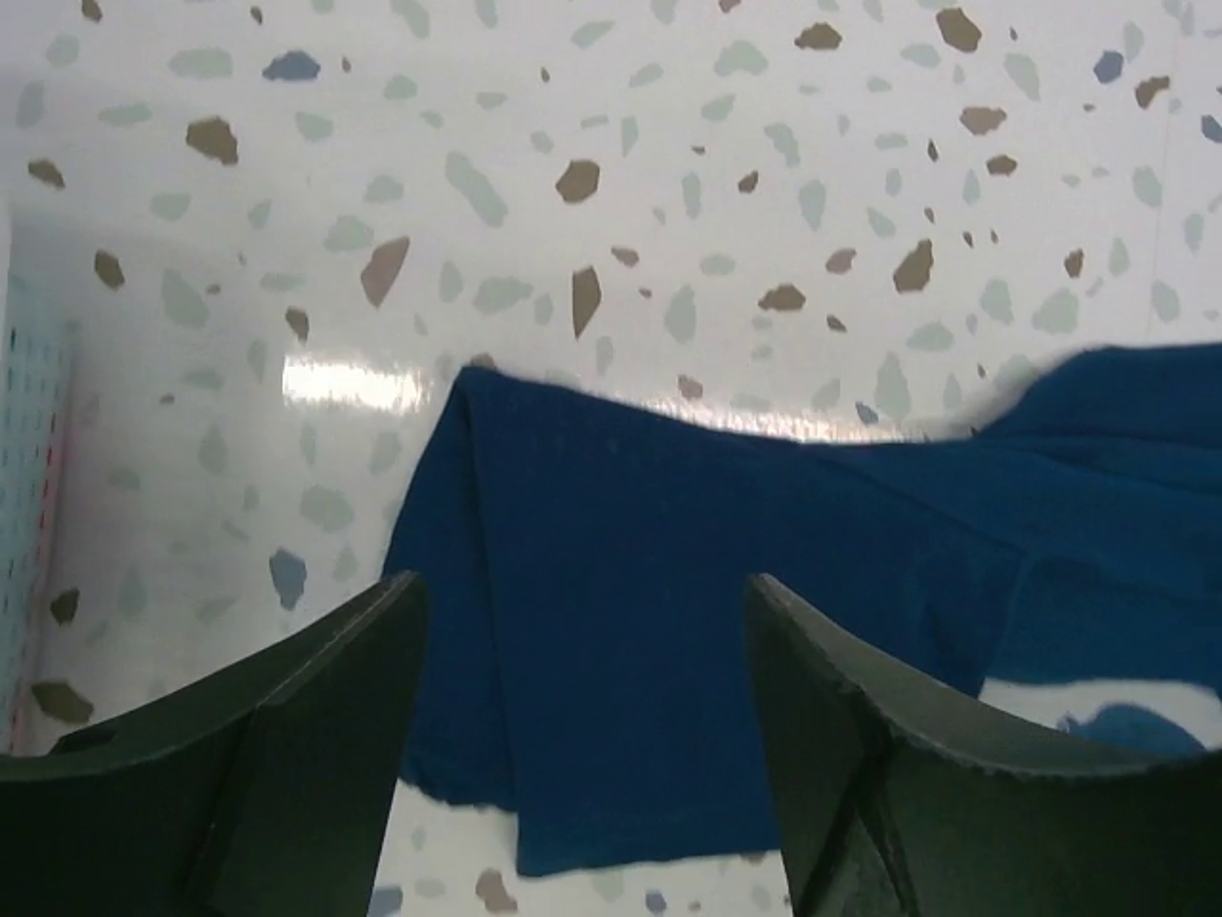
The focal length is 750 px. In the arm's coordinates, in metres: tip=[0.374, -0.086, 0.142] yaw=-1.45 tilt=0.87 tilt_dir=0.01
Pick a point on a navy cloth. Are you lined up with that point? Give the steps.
Navy cloth: pixel (583, 533)
Going straight down, the gripper lands at: (554, 542)
Error right in the picture ≈ 0.010 m
Error up in the picture ≈ 0.003 m
Picture right, in the arm's axes = (cos(yaw), sin(yaw)) = (cos(-1.45), sin(-1.45)) = (0.121, -0.993)
Picture up, in the arm's axes = (-sin(yaw), cos(yaw)) = (0.993, 0.121)
Move = error right × picture right + error up × picture up = 0.010 × (0.121, -0.993) + 0.003 × (0.993, 0.121) = (0.004, -0.010) m
Goal = tip + move = (0.374, -0.086) + (0.004, -0.010) = (0.378, -0.096) m
Length of the move = √(0.004² + (-0.010)²) = 0.011 m
Lined up (within 0.02 m)? 0.011 < 0.02, so yes
